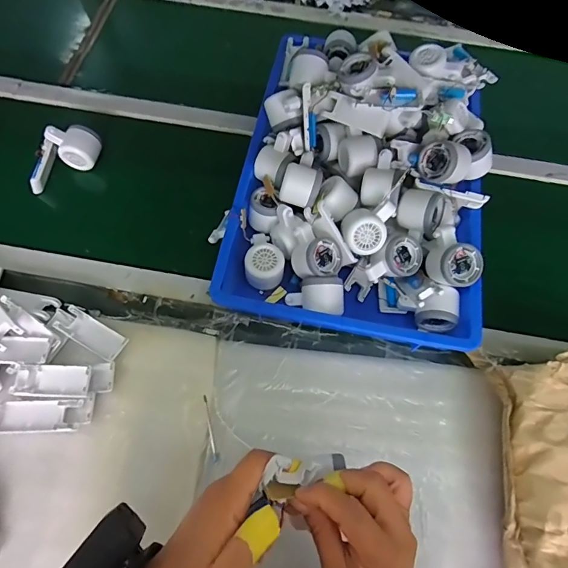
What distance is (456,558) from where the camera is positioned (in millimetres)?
485

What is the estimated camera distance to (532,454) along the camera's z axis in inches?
18.59

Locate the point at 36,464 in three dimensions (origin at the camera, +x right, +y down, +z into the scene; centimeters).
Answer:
(-31.2, 22.8, 50.8)

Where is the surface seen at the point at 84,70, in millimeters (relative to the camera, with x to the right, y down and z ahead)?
(-409, -437, 824)

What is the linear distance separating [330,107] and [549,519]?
1.976 ft

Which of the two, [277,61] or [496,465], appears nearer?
[496,465]

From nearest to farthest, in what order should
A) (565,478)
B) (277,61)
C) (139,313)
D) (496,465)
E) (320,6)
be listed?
(565,478)
(496,465)
(139,313)
(277,61)
(320,6)

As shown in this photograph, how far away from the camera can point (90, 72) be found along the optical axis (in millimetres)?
825

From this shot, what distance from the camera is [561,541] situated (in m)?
0.435

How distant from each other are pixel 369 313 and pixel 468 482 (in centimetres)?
25.2

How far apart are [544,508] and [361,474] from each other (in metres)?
0.301

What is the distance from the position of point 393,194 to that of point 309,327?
22.6cm

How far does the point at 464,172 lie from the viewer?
1.906 ft

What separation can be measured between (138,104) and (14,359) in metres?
0.495

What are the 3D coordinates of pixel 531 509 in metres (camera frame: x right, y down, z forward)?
(0.281, 0.257, 0.458)

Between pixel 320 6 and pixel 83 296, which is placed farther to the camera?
pixel 320 6

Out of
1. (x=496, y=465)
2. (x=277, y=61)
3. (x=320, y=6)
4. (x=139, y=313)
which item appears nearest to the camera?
(x=496, y=465)

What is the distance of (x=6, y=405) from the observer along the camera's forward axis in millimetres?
517

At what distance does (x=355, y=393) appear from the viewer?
1.818 ft

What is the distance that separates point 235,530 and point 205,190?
26.30 inches

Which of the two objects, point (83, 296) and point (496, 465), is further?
point (83, 296)

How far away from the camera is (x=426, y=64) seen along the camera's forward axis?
64.8 cm

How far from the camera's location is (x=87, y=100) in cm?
76.7
